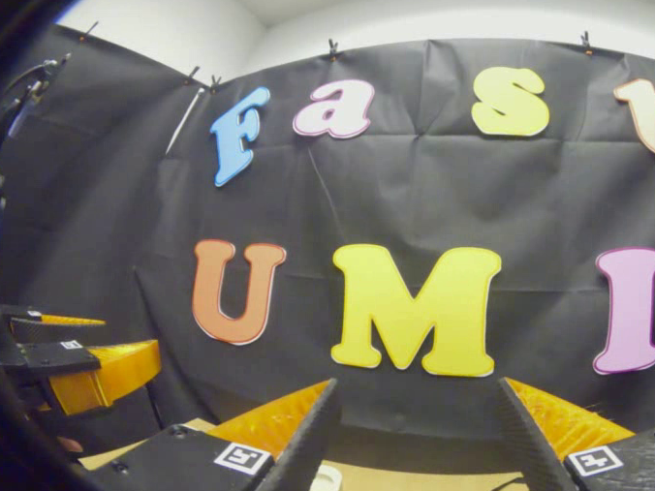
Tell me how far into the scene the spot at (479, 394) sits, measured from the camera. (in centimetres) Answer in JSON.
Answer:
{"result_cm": 50.2}
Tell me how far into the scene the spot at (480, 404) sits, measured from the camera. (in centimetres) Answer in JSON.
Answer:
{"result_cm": 49.5}
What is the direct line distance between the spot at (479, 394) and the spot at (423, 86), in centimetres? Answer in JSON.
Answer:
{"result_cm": 82.0}
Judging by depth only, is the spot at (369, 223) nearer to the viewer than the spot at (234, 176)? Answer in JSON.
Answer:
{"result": true}
